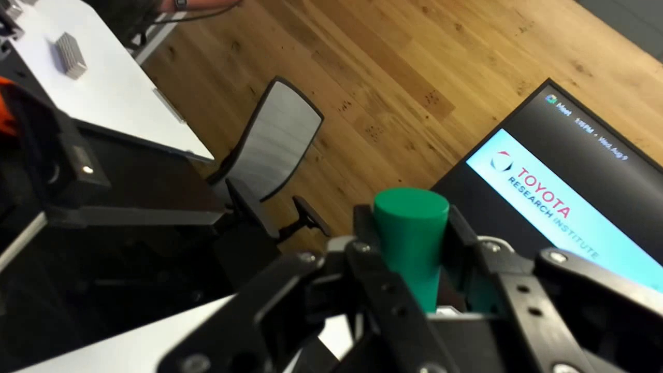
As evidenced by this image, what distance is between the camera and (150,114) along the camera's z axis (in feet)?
1.29

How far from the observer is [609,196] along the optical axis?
102.7 cm

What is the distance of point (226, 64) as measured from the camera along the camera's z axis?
216.6 cm

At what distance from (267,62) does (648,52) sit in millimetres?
1674

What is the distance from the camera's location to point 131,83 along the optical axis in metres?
0.42

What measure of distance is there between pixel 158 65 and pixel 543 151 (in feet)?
7.24

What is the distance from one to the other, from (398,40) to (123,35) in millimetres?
1138

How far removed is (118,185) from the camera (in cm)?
26.9

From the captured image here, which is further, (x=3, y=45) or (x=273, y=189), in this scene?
(x=273, y=189)

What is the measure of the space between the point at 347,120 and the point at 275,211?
1.974 feet

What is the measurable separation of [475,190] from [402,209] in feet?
3.59

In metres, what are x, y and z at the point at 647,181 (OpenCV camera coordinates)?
(0.817, -0.017, 0.993)

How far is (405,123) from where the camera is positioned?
5.788 ft

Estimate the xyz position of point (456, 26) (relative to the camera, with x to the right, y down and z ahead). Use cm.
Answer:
(53.7, -71.5, 167.8)

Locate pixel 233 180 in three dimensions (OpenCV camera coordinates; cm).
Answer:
(-32.6, -2.5, 123.6)

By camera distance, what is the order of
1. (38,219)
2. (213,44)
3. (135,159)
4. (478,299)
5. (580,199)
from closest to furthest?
(478,299) → (38,219) → (135,159) → (580,199) → (213,44)

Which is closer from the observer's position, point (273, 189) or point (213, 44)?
point (273, 189)

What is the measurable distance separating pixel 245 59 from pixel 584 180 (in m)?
1.73

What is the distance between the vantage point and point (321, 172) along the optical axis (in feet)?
6.38

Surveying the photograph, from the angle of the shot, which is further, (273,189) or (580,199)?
(273,189)

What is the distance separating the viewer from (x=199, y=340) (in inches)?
3.38

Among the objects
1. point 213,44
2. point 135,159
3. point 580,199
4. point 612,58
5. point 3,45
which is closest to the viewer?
point 3,45

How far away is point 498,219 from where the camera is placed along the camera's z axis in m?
1.14
